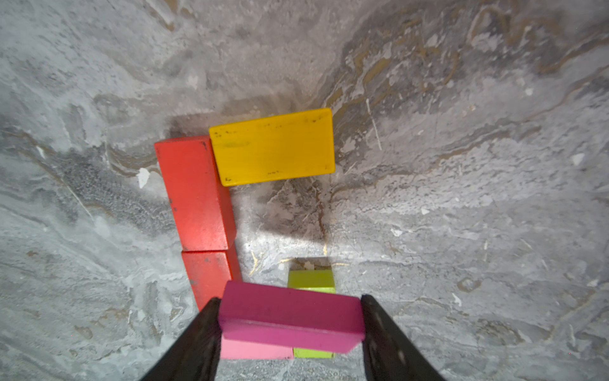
<question>What margin of depth does the point at 366,125 have over the magenta flat rectangular brick seen at 289,316? Report lengths in inches. Roughly is fine.</question>
<answer>1in.</answer>
<question>Not the pixel distance, the real one: how far is the magenta flat rectangular brick seen at 289,316 from the red two-brick column seen at 197,214? Report lengths in inches. Roughly is fine.</question>
<answer>3in.</answer>
<question>Checking: how far is the grey marble tabletop seen at 461,198 from my camera right now? Report lengths in inches. Roughly is fine.</question>
<answer>5in.</answer>
<question>between the red two-brick column seen at 197,214 and the point at 505,366 which is further from camera</question>
<answer>The point at 505,366.</answer>
<question>What's nearer the camera in this picture, the point at 446,344 or the point at 478,137?</question>
<answer>The point at 478,137.</answer>
<question>Which is further off, the point at 154,107 or the point at 455,19?</question>
<answer>The point at 154,107.</answer>
